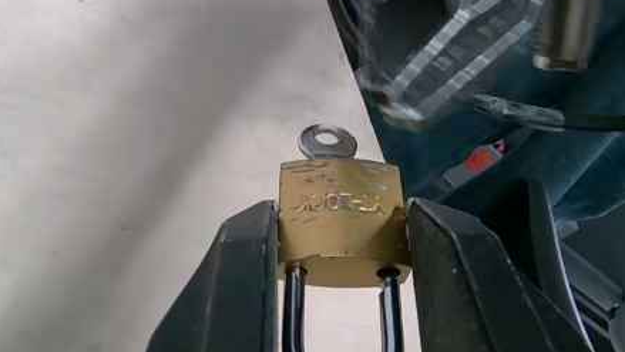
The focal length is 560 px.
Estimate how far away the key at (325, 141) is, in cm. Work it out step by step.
Actual size ≈ 1.2 cm
Endpoints: (298, 141), (356, 141)
Size in pixels = 356 - 298 = 58 px
Distance = focal length * actual size / size in pixels = 560 * 1.2 / 58 = 11.6 cm
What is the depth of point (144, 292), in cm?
15.1
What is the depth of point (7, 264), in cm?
13.4
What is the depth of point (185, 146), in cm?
19.4
